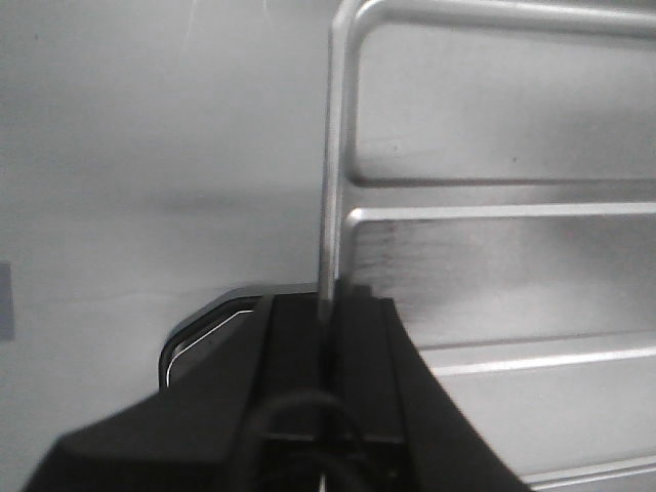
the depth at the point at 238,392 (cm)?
8

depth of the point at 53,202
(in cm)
91

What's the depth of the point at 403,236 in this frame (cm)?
14

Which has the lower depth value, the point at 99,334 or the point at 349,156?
point at 349,156

